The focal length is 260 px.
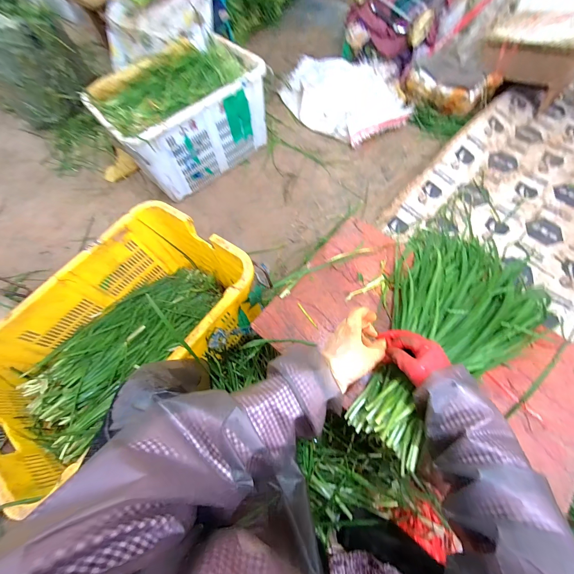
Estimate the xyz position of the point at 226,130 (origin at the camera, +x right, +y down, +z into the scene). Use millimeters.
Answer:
(-281, -723, 1215)

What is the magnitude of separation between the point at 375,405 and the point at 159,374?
14.62 inches

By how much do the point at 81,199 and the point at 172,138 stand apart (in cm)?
72.2

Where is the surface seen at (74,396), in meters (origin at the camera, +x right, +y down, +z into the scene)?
(-0.545, 0.279, 0.674)

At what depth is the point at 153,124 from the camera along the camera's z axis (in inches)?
39.16

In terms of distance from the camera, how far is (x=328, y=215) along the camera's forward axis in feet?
4.027

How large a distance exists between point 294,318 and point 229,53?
137.7cm

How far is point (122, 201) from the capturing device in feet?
4.509

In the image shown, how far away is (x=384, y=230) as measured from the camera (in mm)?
1091

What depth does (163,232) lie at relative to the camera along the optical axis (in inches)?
36.37

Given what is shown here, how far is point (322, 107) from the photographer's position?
157.0 cm

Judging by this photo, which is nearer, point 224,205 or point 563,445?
point 563,445

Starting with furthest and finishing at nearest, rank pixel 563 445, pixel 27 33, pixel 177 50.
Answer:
pixel 27 33, pixel 177 50, pixel 563 445

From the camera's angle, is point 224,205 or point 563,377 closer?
point 563,377

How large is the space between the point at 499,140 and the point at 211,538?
179.4 centimetres

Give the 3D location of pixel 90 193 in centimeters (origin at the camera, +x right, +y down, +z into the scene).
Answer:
(-107.0, -50.8, 143.6)

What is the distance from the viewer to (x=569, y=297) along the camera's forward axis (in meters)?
0.957

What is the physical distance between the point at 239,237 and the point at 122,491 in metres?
1.030

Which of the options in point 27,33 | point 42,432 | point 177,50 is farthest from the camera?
point 27,33

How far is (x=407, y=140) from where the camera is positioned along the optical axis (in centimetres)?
141.9

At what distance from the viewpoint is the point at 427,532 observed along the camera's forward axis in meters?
0.647

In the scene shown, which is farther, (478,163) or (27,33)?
(27,33)

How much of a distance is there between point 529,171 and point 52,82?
259.0cm
